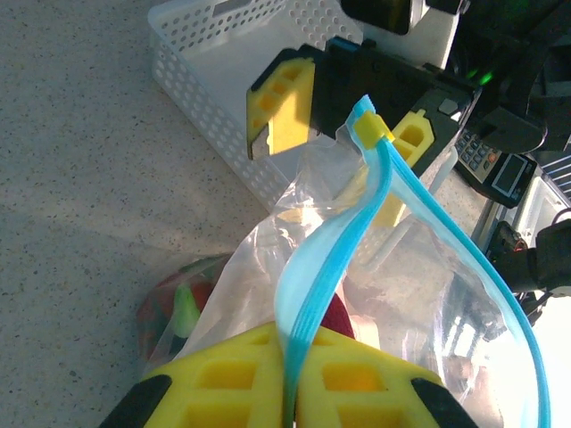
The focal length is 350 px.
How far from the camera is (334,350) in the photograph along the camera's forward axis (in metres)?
0.073

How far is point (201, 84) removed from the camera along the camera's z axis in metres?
0.332

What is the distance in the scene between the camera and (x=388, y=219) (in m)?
0.176

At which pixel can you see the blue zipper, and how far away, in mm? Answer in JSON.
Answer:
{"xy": [308, 303], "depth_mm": 66}

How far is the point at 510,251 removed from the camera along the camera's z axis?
586 millimetres

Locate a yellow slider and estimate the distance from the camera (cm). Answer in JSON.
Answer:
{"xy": [375, 132], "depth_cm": 11.4}

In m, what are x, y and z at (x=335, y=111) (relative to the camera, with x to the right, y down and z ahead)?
(0.033, -0.068, 0.232)

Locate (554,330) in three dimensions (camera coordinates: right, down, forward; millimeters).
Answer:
(464, 201, 592)

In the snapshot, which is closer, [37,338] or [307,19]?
[37,338]

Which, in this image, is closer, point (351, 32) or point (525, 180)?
point (351, 32)

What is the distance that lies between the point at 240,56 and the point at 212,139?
5.80 inches

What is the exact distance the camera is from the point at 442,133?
0.551 feet

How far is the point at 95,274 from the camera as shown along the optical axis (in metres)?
0.316

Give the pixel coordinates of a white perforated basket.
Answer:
(205,80)

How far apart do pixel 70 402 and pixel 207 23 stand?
0.402 meters

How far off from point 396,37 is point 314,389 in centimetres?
19.8

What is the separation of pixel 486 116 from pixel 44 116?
0.394 m

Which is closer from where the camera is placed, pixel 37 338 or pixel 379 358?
pixel 379 358

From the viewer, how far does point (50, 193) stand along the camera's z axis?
320mm

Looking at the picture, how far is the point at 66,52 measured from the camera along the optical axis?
0.367 metres
